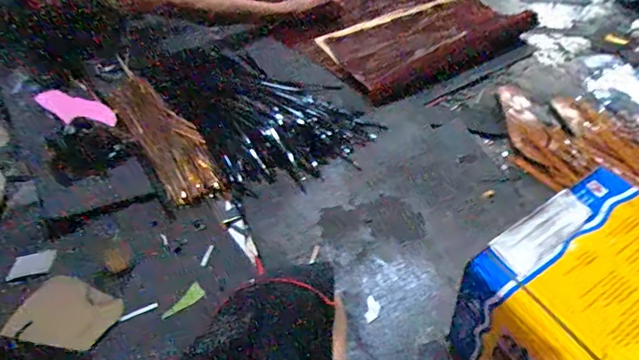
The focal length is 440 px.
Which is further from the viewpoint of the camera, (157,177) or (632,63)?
(632,63)

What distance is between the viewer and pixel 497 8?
4.256 ft

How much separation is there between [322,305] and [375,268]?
0.228 meters

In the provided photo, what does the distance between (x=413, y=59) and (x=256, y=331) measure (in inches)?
33.52

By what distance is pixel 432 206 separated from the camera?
0.843 metres

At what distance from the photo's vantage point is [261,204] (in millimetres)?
920

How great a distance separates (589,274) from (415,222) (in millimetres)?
364

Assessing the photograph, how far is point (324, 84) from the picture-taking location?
1.126m

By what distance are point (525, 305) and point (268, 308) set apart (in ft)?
0.980

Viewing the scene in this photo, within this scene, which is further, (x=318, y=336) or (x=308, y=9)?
(x=308, y=9)

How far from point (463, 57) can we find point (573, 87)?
27.3 cm

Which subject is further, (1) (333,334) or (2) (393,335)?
(2) (393,335)

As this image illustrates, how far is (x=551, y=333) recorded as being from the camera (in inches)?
17.39

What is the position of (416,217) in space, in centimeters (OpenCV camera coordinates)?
(18.2, 7.0, 83.0)

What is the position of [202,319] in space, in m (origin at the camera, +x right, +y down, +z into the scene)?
(-0.146, 0.175, 0.556)

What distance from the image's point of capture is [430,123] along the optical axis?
1005 millimetres

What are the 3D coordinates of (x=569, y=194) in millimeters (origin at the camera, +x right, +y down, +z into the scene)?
(299, 18, 532)

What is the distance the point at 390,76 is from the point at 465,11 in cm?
36.9

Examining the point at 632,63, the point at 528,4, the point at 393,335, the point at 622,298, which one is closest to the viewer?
the point at 622,298

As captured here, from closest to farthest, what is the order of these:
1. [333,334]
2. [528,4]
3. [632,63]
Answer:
[333,334]
[632,63]
[528,4]

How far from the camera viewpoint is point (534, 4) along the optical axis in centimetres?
132.5

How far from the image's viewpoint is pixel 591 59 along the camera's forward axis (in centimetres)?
113.8

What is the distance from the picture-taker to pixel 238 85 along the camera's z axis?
3.293 feet
